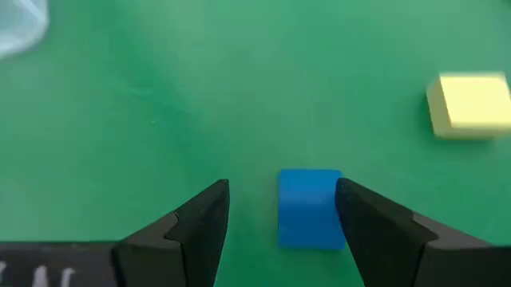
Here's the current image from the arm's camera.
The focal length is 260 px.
1. If objects are stored in an array ordered by image column, with index 0 at the left, which gets the last index: the yellow block at pixel (470,105) or the small blue cube at pixel (310,209)?
The yellow block.
2. Going sideways from the right border of the picture to the small blue cube at pixel (310,209), would the path cross the yellow block at pixel (470,105)'s horizontal position?
Yes.
